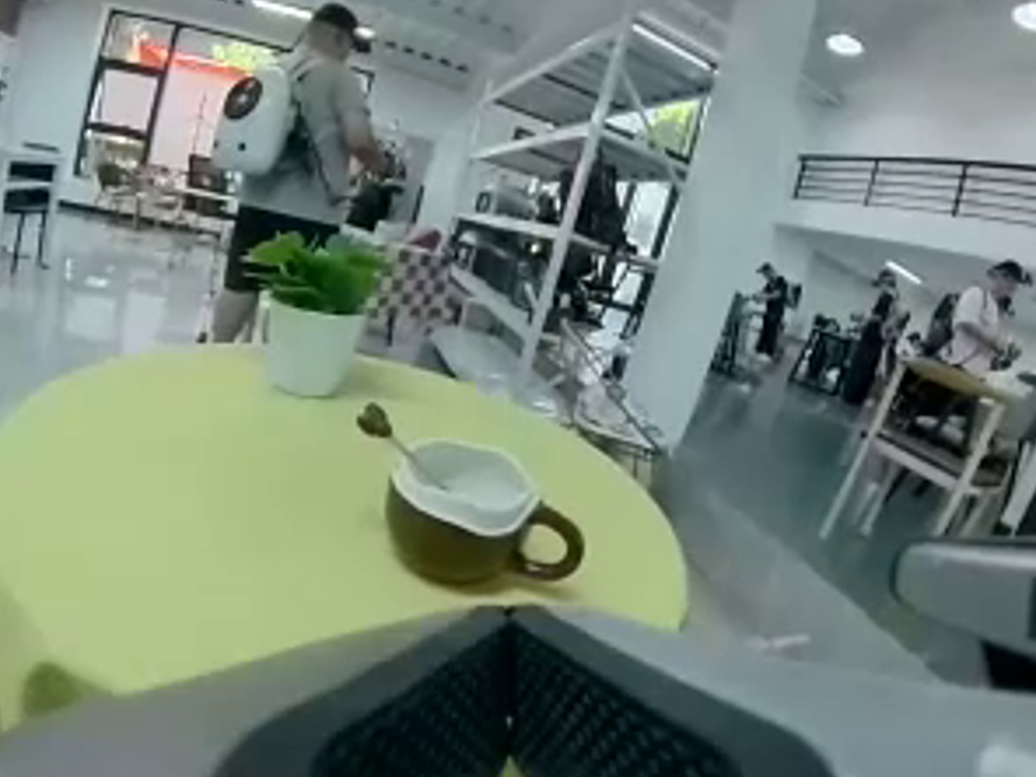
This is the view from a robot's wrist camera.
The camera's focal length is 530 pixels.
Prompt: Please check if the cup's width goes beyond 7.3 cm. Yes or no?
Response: Yes.

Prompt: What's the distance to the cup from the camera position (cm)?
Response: 28.9

